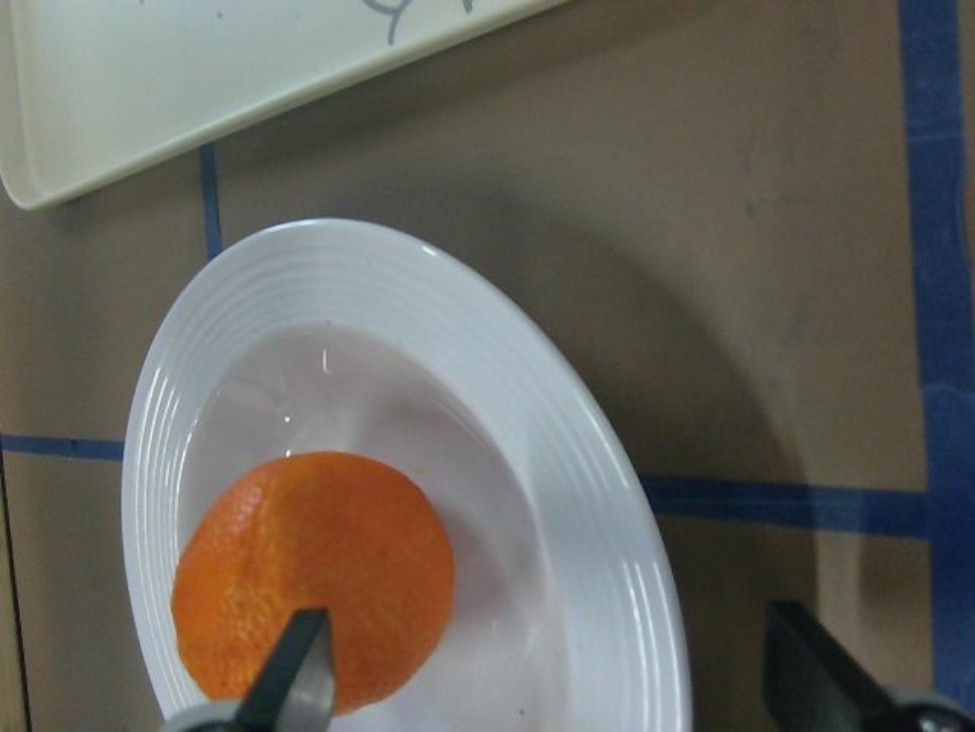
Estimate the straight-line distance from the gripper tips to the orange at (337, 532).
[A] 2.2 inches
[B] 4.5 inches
A
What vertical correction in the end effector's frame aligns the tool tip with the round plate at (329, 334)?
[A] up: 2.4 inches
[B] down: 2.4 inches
A
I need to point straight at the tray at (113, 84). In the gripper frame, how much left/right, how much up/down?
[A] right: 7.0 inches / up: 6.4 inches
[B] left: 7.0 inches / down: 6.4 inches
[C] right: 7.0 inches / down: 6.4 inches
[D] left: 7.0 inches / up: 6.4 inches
D
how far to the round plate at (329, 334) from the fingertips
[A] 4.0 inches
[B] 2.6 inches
A
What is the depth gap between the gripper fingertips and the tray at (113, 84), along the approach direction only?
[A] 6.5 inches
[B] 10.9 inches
A
